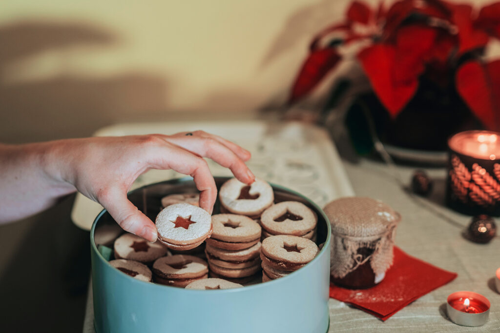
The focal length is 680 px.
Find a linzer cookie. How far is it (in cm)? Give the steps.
Pixel: (234, 256)
Edges: (206, 256), (259, 257)
Size in the image = sqrt((259 - 206)**2 + (257 - 256)**2) = 53 px
Real size ~ 4.7 cm
Distance = focal length * real size / size in the image = 680 * 4.7 / 53 = 60.3 cm
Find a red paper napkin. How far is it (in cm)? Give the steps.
Pixel: (396, 286)
Edges: (336, 299), (456, 273)
Size in the image = sqrt((456 - 336)**2 + (299 - 273)**2) = 123 px
Real size ~ 12.1 cm
Distance = focal length * real size / size in the image = 680 * 12.1 / 123 = 66.9 cm
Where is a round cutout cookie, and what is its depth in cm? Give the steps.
Pixel: (235, 253)
Edges: (207, 253), (260, 252)
Size in the image = sqrt((260 - 207)**2 + (253 - 252)**2) = 53 px
Real size ~ 4.7 cm
Distance = focal length * real size / size in the image = 680 * 4.7 / 53 = 60.3 cm
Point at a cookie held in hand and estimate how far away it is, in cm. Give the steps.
Pixel: (183, 226)
Edges: (156, 227), (211, 225)
Size in the image = sqrt((211 - 156)**2 + (227 - 225)**2) = 55 px
Real size ~ 4.8 cm
Distance = focal length * real size / size in the image = 680 * 4.8 / 55 = 59.3 cm
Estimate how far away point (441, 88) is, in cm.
87.7
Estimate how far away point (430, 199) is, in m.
0.86
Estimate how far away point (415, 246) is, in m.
0.75
